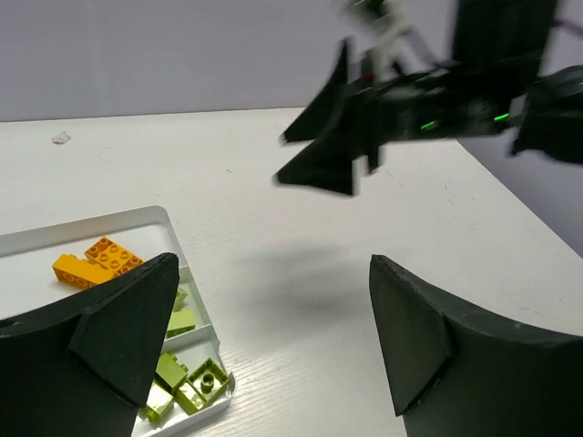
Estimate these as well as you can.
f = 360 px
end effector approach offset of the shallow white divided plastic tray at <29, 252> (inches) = 6
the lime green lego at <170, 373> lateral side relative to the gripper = left
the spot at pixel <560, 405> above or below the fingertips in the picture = below
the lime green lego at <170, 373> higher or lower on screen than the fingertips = lower
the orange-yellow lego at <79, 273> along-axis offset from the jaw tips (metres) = 0.12
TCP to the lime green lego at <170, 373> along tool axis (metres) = 0.02
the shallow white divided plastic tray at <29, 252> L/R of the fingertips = left
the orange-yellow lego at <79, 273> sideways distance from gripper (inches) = left: 9
